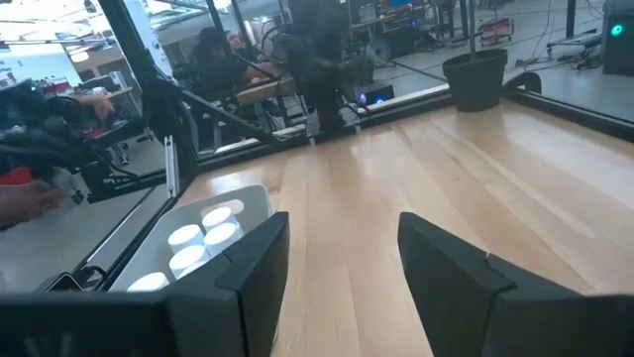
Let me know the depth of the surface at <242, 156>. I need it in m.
0.781
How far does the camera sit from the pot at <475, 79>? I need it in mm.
613
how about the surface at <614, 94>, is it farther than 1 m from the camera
Yep
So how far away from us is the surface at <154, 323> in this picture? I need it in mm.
37
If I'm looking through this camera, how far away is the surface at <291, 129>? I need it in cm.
83.2
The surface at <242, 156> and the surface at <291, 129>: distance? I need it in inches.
5.8
